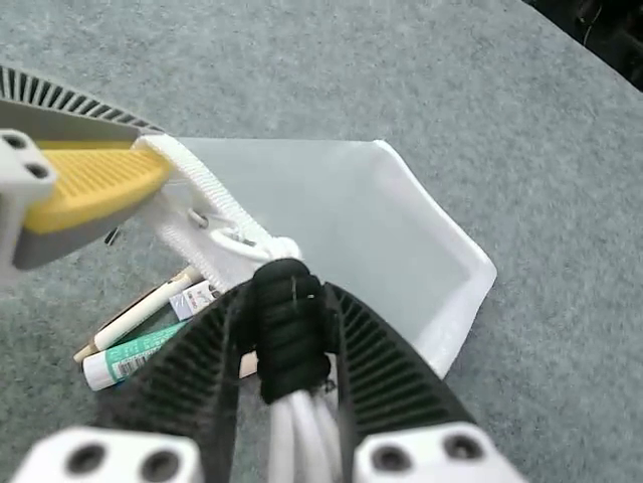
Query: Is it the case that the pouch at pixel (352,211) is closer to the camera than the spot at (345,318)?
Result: No
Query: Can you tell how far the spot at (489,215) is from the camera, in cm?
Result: Around 33.7 cm
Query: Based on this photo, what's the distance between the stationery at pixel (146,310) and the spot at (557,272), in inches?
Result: Around 11.1 in
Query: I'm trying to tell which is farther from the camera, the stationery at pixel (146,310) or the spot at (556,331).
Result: The spot at (556,331)
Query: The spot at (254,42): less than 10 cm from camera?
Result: No
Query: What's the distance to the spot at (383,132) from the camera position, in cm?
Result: Around 34.4 cm
